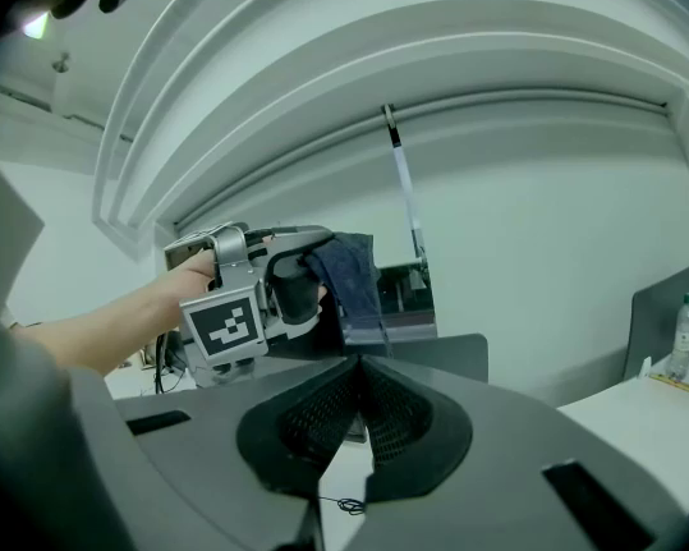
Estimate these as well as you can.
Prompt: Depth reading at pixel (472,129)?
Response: Somewhere near 50.3 cm.

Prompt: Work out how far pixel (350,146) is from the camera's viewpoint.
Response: Pixel (350,146) sits about 70.6 cm away.

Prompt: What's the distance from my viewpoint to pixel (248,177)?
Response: It's 91.1 cm away.

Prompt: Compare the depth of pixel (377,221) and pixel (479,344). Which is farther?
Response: It would be pixel (377,221).

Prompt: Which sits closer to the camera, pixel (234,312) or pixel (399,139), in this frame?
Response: It looks like pixel (234,312) is nearer.

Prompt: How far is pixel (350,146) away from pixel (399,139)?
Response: Around 20.4 cm, point to point.

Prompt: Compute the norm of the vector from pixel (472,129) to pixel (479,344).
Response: About 71.9 cm.

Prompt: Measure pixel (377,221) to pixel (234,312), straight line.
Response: ~62.3 cm

